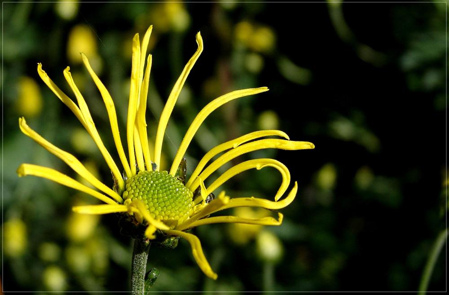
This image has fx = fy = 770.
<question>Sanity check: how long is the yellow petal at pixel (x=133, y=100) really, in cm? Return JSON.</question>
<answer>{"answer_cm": 3.6}</answer>
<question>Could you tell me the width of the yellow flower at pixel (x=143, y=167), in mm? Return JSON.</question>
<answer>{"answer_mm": 72}</answer>
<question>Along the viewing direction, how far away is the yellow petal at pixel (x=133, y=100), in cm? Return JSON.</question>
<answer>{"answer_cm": 20.0}</answer>
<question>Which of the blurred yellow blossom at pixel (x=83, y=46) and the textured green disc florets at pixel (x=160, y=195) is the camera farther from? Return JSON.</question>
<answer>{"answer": "blurred yellow blossom"}</answer>
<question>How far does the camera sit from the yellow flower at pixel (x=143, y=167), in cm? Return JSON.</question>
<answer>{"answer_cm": 21.0}</answer>
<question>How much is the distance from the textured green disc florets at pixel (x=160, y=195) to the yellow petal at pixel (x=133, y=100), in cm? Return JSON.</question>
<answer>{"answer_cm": 2.6}</answer>
